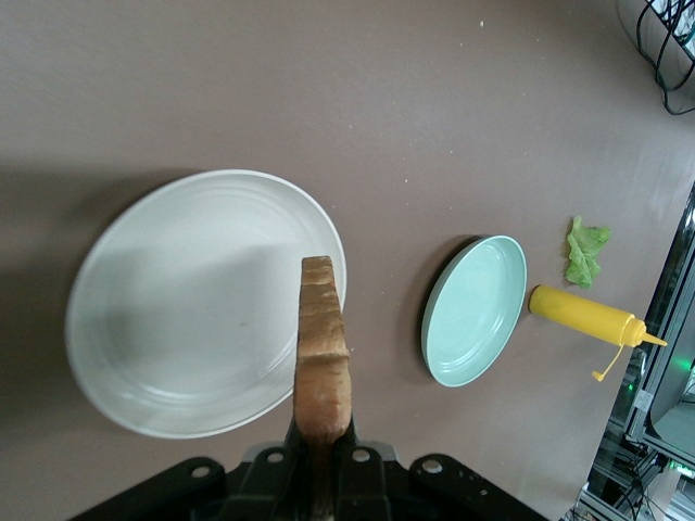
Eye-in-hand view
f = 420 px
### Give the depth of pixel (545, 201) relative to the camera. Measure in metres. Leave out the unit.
0.61

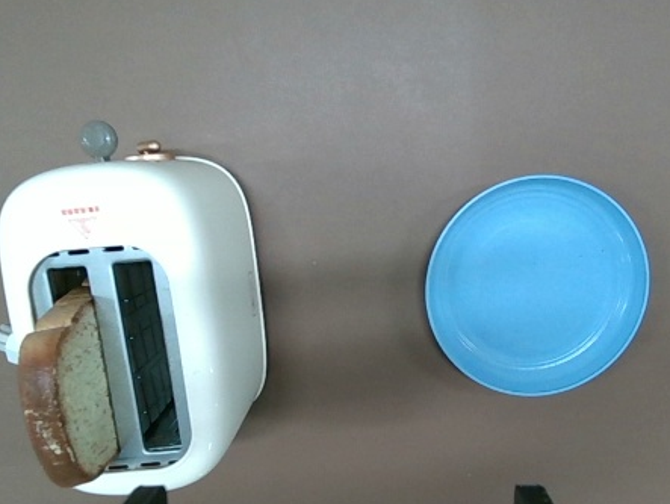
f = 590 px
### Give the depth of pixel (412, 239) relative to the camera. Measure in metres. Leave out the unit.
0.52

